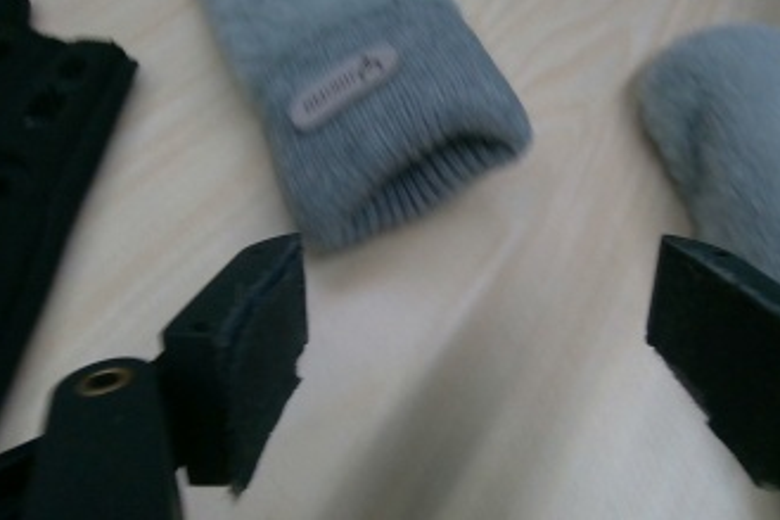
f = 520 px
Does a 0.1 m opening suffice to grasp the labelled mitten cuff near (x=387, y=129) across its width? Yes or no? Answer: yes
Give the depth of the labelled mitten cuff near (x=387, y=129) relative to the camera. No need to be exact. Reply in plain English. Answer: Seen from the camera, the labelled mitten cuff near (x=387, y=129) lies at a depth of 15 cm.
